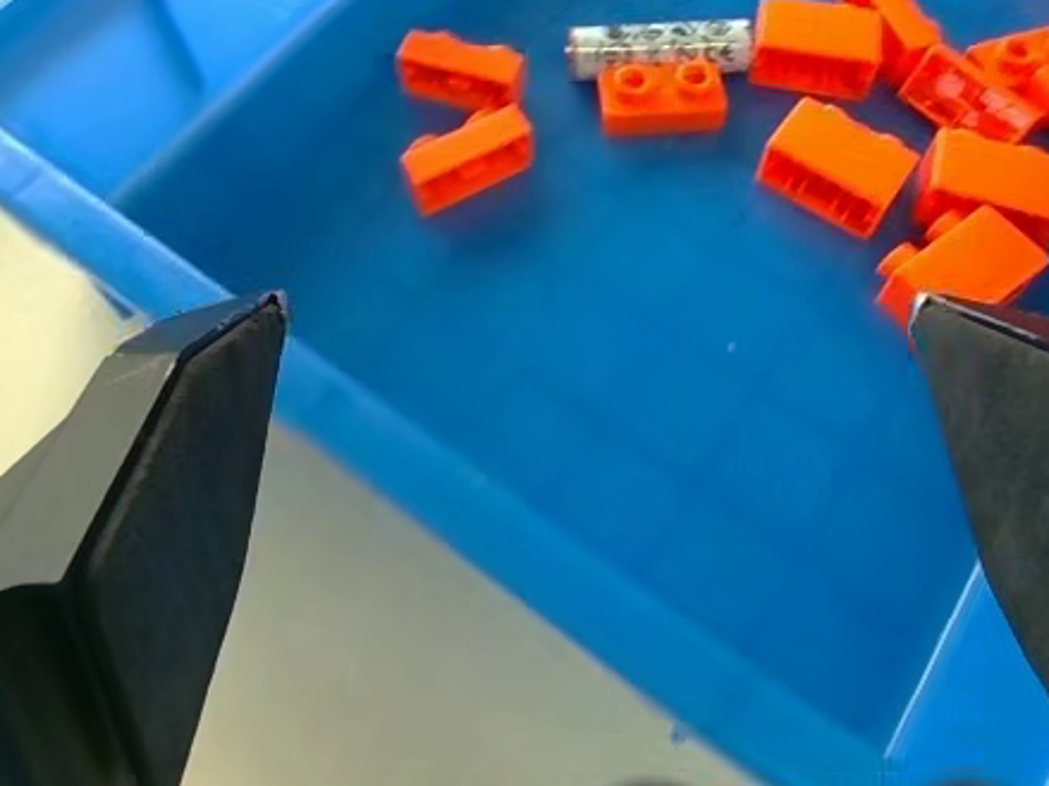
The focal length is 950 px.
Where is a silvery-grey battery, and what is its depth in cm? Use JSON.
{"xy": [677, 41], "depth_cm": 23.1}
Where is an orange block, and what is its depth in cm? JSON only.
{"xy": [825, 161], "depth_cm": 20.9}
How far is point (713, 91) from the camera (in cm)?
22.6
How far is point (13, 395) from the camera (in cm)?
20.4
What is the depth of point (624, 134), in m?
0.230
